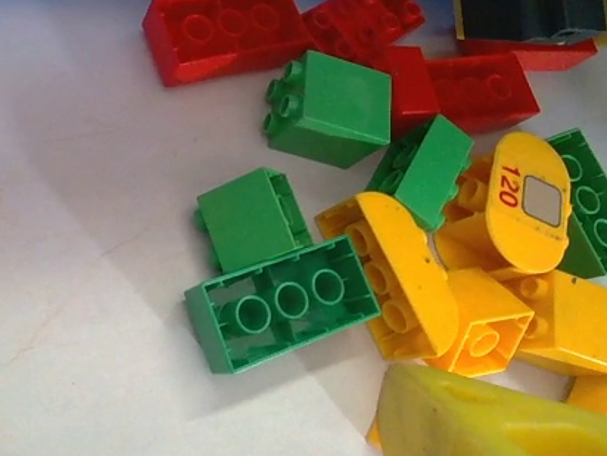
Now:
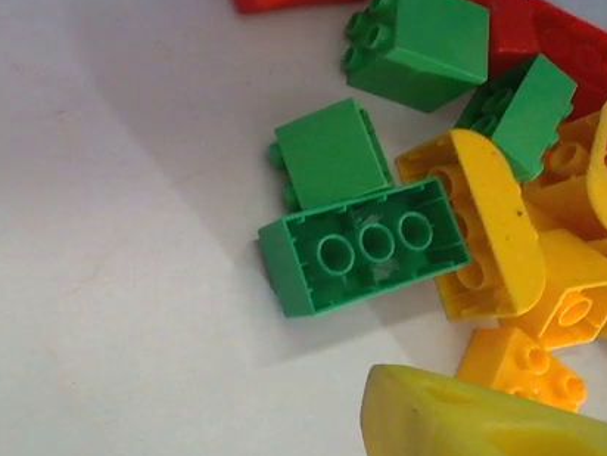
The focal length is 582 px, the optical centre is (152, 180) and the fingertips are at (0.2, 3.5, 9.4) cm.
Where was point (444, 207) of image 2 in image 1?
[354, 262]
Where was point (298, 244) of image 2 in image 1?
[216, 307]
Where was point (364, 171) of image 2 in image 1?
[276, 235]
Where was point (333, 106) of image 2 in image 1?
[246, 176]
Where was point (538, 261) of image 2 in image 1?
[449, 301]
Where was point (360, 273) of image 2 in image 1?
[280, 327]
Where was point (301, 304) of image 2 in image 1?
[221, 363]
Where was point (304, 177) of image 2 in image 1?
[224, 242]
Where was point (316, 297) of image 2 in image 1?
[234, 356]
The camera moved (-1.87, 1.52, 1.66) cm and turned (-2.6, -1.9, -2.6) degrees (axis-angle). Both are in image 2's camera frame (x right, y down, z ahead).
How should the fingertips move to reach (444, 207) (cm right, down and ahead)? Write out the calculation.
Same point in image 1: (354, 262)
Lens distortion: small
With the camera's turn undone = (354, 262) rotated by (2.6, 1.9, 2.6) degrees = (371, 246)
Disparity in x = 371 - 444 = -73 px
Pixels from centre = 371 - 152 = 219 px
Depth = (focal length · move right - pixels from centre · move ahead) / disparity = (582 · (-1.87) - 219 · 1.66) / (-73) = (-1088.34 - 363.54) / (-73) = -1451.88 / (-73) = 19.9 cm
Right of the camera = (x - centre x) · depth / focal length = (444 - 152) · 19.9 / 582 = 10.0 cm
Down from the camera = (y - centre y) · depth / focal length = (207 - 180) · 19.9 / 582 = 0.9 cm
From the fingertips = (right, down, depth) - fingertips = (10.0, 0.9, 19.9) - (0.2, 3.5, 9.4) = (9.8, -2.6, 10.5) cm
Between the fingers? no
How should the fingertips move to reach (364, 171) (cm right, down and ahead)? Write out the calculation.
Same point in image 1: (276, 235)
Lens distortion: small
With the camera's turn undone = (276, 235) rotated by (2.6, 1.9, 2.6) degrees = (294, 215)
Disparity in x = 294 - 364 = -70 px
Pixels from centre = 294 - 152 = 142 px
Depth = (focal length · move right - pixels from centre · move ahead) / disparity = (582 · (-1.87) - 142 · 1.66) / (-70) = (-1088.34 - 235.72) / (-70) = -1324.06 / (-70) = 18.9 cm
Right of the camera = (x - centre x) · depth / focal length = (364 - 152) · 18.9 / 582 = 6.9 cm
Down from the camera = (y - centre y) · depth / focal length = (171 - 180) · 18.9 / 582 = -0.3 cm
From the fingertips = (right, down, depth) - fingertips = (6.9, -0.3, 18.9) - (0.2, 3.5, 9.4) = (6.7, -3.8, 9.5) cm
Between the fingers? no
